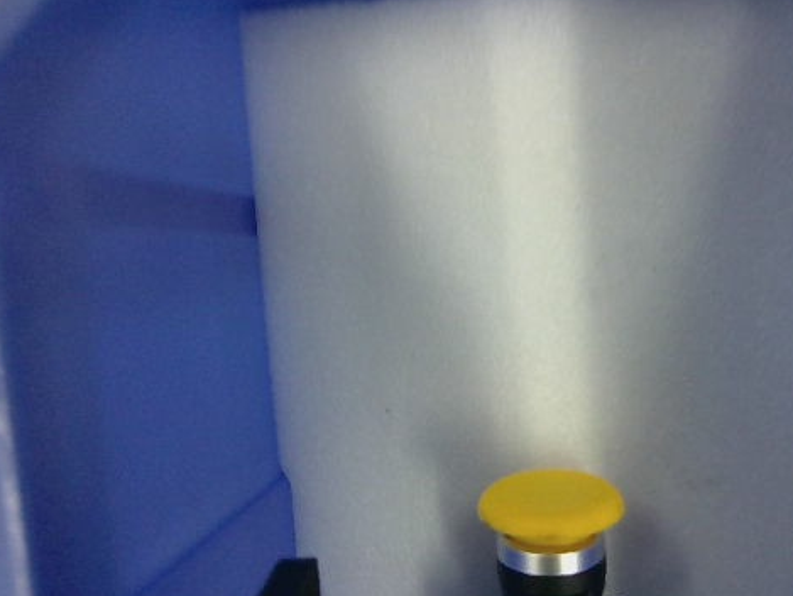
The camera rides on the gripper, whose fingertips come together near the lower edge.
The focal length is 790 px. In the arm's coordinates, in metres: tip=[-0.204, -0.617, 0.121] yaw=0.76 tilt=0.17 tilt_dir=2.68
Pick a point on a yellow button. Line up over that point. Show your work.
Yellow button: at (552, 510)
Spot straight below the gripper: (553, 495)
Offset right in the picture ≈ -0.001 m
Offset up in the picture ≈ -0.004 m
Picture right, in the arm's axes = (cos(yaw), sin(yaw)) = (cos(0.76), sin(0.76)) = (0.725, 0.689)
Picture up, in the arm's axes = (-sin(yaw), cos(yaw)) = (-0.689, 0.725)
Move = offset right × picture right + offset up × picture up = -0.001 × (0.725, 0.689) + (-0.004) × (-0.689, 0.725) = (0.002, -0.004) m
New position = tip + move = (-0.204, -0.617) + (0.002, -0.004) = (-0.202, -0.621) m
Distance to move = √(0.002² + (-0.004)²) = 0.004 m
Lined up before the move (within 0.02 m)? 0.004 < 0.02, so yes
